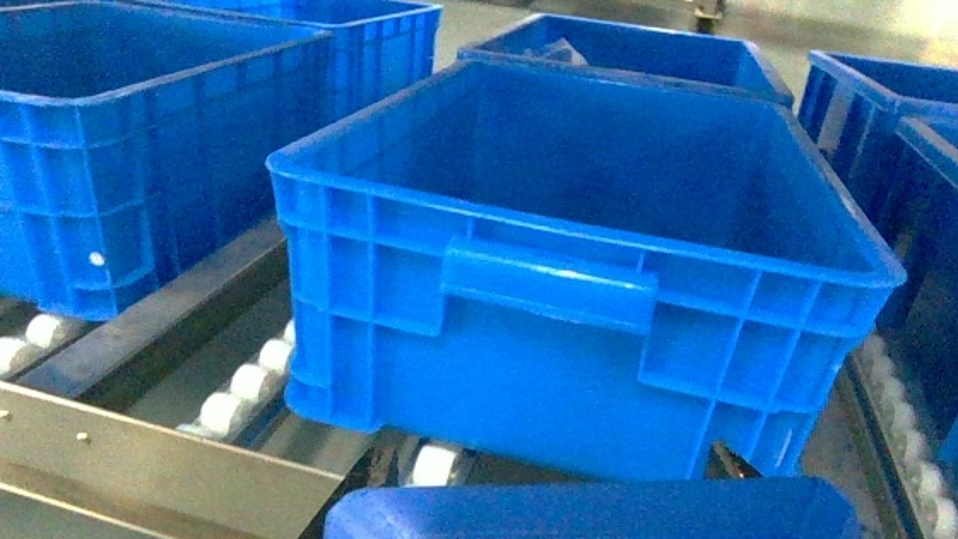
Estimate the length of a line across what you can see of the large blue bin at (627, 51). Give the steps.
Physical span ~ 34.4 cm
Opposite edges: (496, 32), (779, 75)
Apparent span = sqrt((779 - 496)**2 + (75 - 32)**2) = 286 px
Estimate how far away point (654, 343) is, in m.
0.350
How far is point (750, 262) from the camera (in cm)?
31.3
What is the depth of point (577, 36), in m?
1.099
